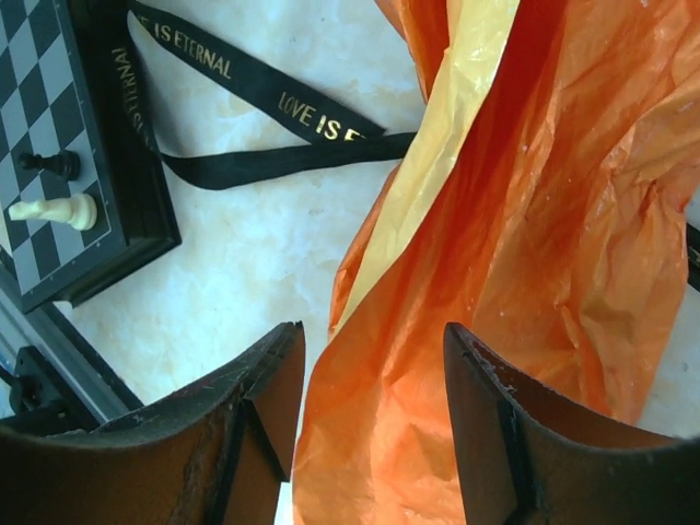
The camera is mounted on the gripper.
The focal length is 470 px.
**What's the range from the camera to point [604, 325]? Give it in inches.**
4.9 inches.

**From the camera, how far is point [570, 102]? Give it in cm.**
13.4 centimetres.

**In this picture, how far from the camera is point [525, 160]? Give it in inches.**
5.7 inches.

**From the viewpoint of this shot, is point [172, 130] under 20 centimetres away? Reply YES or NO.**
NO.

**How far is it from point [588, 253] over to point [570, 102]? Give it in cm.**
4.7 centimetres.

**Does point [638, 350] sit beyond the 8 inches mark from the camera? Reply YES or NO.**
NO.

